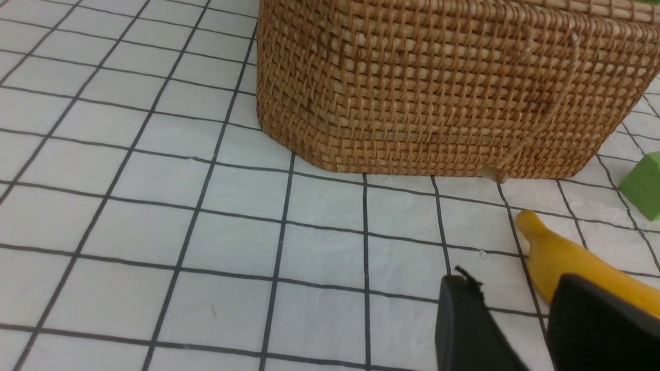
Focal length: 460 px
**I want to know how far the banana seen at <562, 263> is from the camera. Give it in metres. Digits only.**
0.243

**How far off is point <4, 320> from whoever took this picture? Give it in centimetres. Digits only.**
19.1

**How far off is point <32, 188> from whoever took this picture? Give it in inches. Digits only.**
9.4

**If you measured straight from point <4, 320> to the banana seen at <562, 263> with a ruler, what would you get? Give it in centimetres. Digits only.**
26.0

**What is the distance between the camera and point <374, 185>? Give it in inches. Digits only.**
11.4

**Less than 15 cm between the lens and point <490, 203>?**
no

